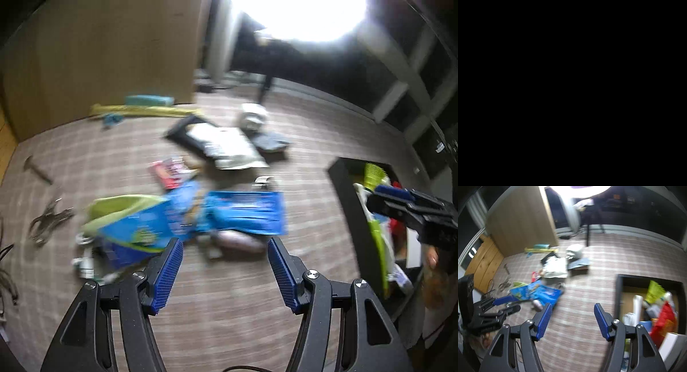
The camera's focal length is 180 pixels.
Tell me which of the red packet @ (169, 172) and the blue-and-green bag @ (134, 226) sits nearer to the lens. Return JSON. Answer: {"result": "blue-and-green bag"}
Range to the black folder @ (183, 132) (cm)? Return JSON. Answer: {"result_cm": 28.9}
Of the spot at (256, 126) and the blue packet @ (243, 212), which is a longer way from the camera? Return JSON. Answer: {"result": "spot at (256, 126)"}
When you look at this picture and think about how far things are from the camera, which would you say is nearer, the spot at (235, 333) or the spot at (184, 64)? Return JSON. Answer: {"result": "spot at (235, 333)"}
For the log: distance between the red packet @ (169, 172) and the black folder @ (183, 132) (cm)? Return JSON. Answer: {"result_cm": 8.5}
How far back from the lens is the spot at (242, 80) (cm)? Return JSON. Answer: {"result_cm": 43.9}
